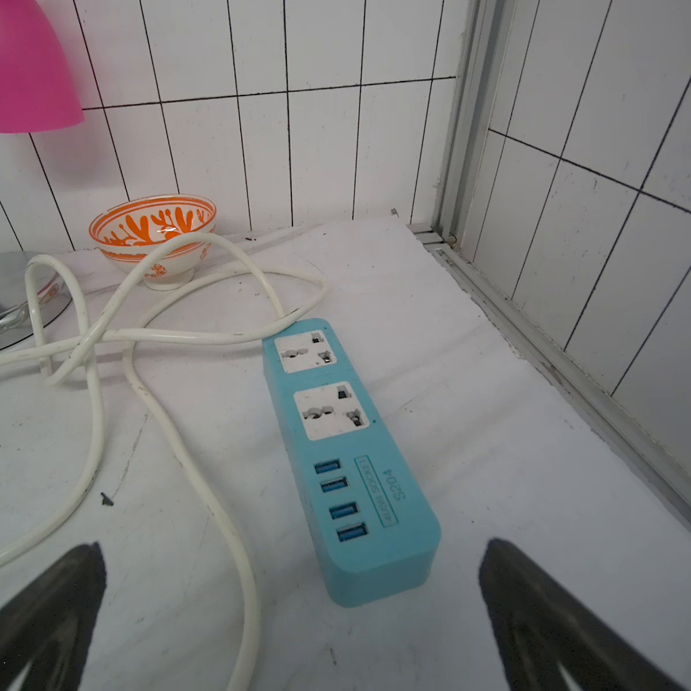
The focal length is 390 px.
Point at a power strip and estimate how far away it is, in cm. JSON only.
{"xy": [368, 509], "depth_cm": 16.8}
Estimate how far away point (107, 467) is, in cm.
22.8
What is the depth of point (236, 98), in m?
0.380
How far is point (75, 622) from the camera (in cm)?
8.3
